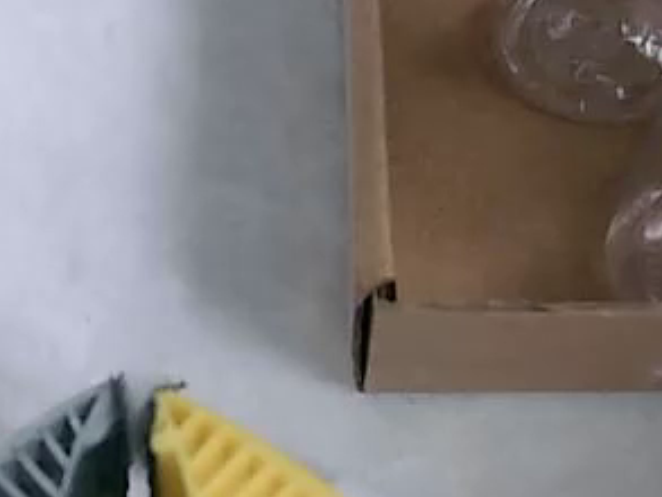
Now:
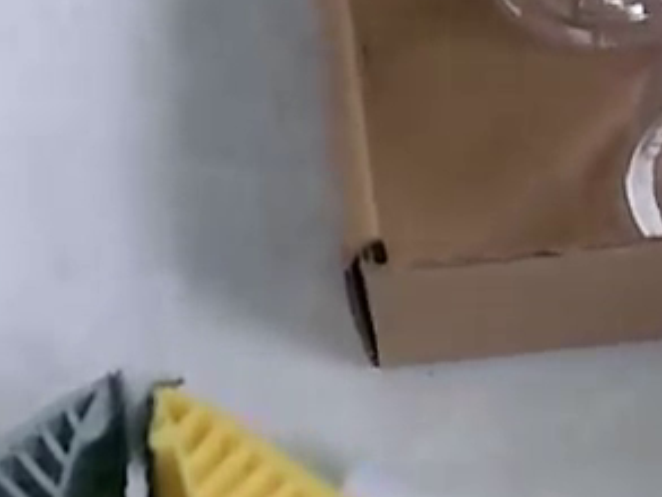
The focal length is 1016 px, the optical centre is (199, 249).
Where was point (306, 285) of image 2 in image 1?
[304, 307]
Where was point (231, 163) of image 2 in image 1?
[242, 185]
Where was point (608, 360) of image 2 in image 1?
[577, 405]
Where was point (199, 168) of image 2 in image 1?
[212, 186]
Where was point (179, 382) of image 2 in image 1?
[181, 386]
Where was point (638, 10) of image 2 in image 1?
[627, 89]
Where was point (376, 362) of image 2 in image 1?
[361, 386]
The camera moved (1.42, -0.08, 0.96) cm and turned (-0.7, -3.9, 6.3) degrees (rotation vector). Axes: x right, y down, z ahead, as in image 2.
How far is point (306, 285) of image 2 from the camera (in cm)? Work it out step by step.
Same point in image 1: (304, 307)
Lens distortion: small
Without the rotation = (304, 307) rotated by (0.7, 3.9, -6.3) degrees = (379, 279)
Disparity in x = 379 - 306 = 73 px
Pixels from centre = 379 - 199 = 180 px
Depth = (focal length * move right - pixels from centre * move ahead) / disparity = (1016 * 1.42 - 180 * 0.96) / 73 = (1442.72 - 172.8) / 73 = 1269.92 / 73 = 17.4 cm
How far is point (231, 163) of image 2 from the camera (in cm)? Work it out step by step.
Same point in image 1: (242, 185)
Lens distortion: small
Without the rotation = (242, 185) rotated by (0.7, 3.9, -6.3) degrees = (303, 164)
Disparity in x = 303 - 231 = 72 px
Pixels from centre = 303 - 199 = 104 px
Depth = (focal length * move right - pixels from centre * move ahead) / disparity = (1016 * 1.42 - 104 * 0.96) / 72 = (1442.72 - 99.84) / 72 = 1342.88 / 72 = 18.7 cm
